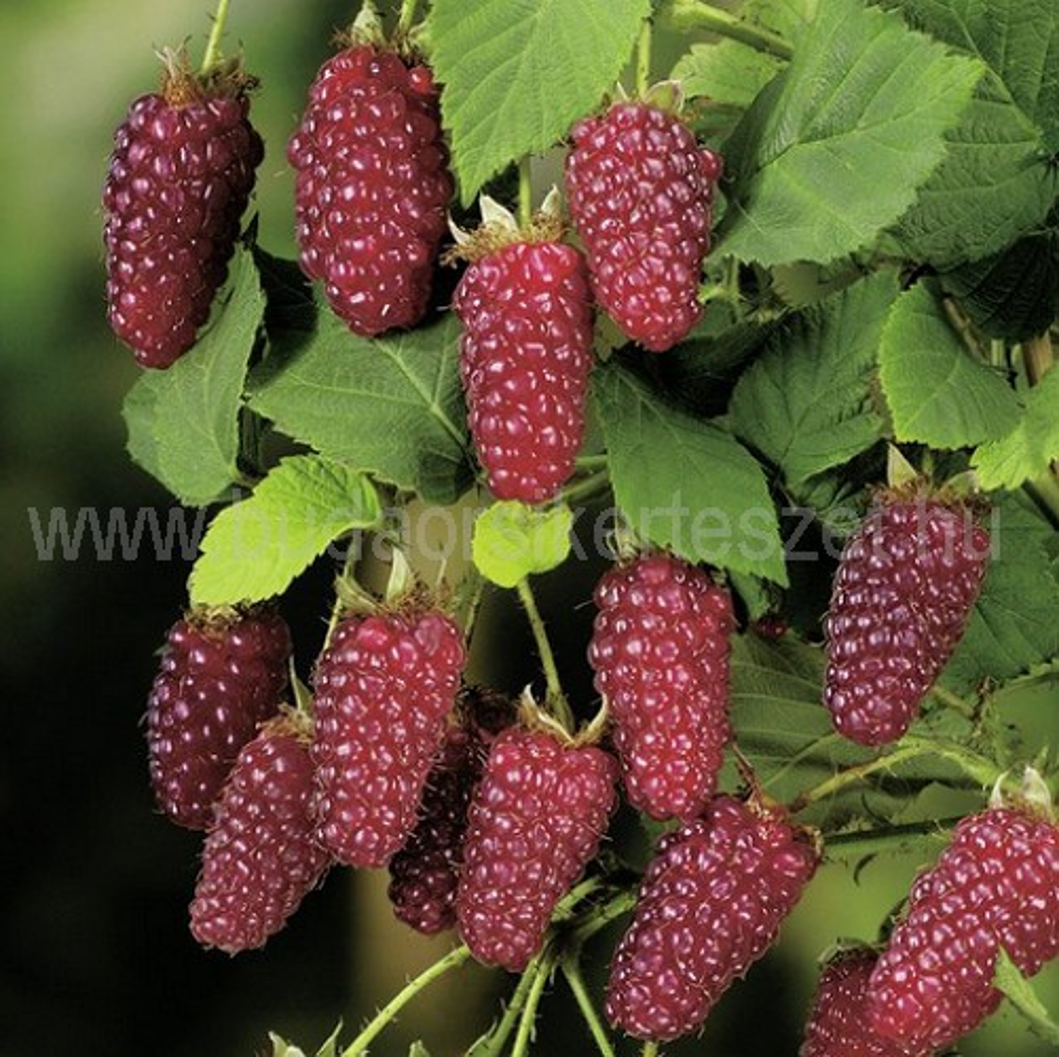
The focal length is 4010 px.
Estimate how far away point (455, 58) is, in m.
0.530
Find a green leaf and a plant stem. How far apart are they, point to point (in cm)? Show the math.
Green leaf: at (199, 398), depth ≈ 57.6 cm
Plant stem: at (546, 656), depth ≈ 56.0 cm
Offset across the image ≈ 6.2 cm
Depth offset = 57.6 − 56.0 = 1.6 cm
Distance = √(offset across the image² + depth offset²) = √(6.2² + 1.6²) = 6.4 cm
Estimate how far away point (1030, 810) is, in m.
0.557
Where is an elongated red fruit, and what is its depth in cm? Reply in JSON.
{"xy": [176, 208], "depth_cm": 55.2}
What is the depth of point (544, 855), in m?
0.556
